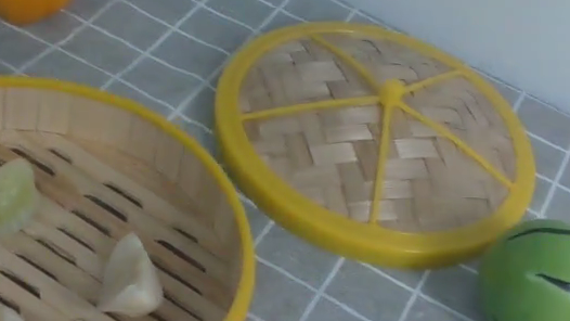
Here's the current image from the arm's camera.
distance from point (232, 38) to point (211, 269) in cm? Roughly is fine.
24
point (211, 269) or point (410, 265) nearer to camera
point (211, 269)
For this image, determine the depth of point (232, 38). I need it in cm. Roughly is fine.
71
Pick the farther one: point (63, 111) or point (374, 15).
point (374, 15)
What's the depth to point (354, 260) in cm? Roughly is fine.
60
Estimate the distance between the camera and point (307, 218). I need it in cm. Roughly is fine.
60
Could you work out the distance between point (307, 218) and point (374, 15) in cm? Roughly is fine.
22
